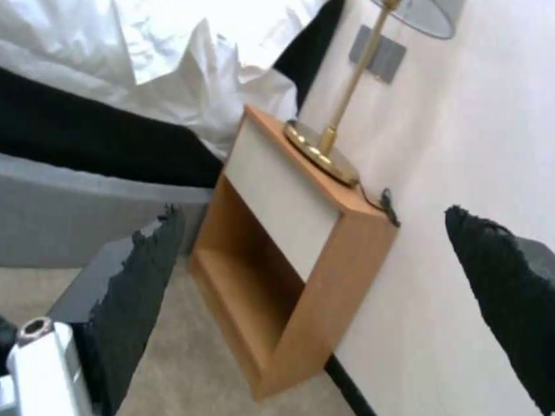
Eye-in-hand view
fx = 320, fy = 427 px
Checking: how far is pixel (x=477, y=349) from my camera right now? Reply in plain English. Answer: The distance from the camera to pixel (x=477, y=349) is 75.9 cm.
From where this photo was taken, how far away is pixel (x=256, y=242)? Reply in plain English. Answer: From the viewpoint of this photo, pixel (x=256, y=242) is 113.5 cm away.
Say the depth of pixel (x=296, y=19). Reply in plain English. Answer: From where the picture was taken, pixel (x=296, y=19) is about 103.0 cm away.
What's the spatial distance between pixel (x=256, y=242) and pixel (x=296, y=19)? Reply in plain English. Answer: The 3D distance between pixel (x=256, y=242) and pixel (x=296, y=19) comes to 57.0 cm.
